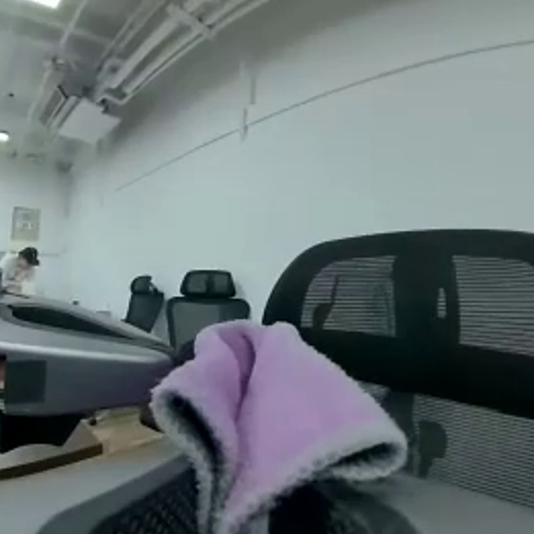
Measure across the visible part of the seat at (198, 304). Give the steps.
Actual span: about 46.6 cm
Opposite edges: (168, 319), (234, 288)
Apparent span = sqrt((234 - 168)^2 + (319 - 288)^2) = 73 px
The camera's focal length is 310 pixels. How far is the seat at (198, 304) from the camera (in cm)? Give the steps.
Depth = focal length * actual span / apparent span = 310 * 46.6 / 73 = 197.9 cm
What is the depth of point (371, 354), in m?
0.340
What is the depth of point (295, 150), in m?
1.673
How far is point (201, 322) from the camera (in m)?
1.894
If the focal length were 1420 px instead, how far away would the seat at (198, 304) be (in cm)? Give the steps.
Depth = focal length * actual span / apparent span = 1420 * 46.6 / 73 = 906.5 cm
